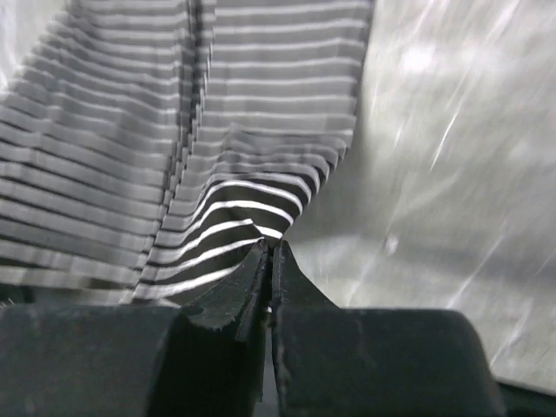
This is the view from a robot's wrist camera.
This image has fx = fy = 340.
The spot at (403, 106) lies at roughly 0.182 metres from the camera.
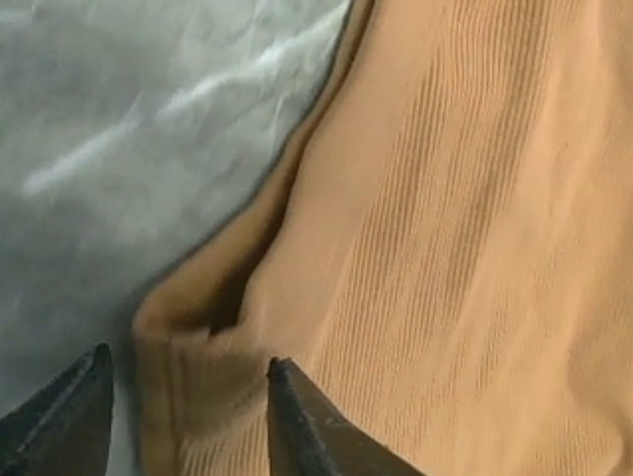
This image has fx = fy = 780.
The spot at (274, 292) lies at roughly 0.167 metres from the camera.
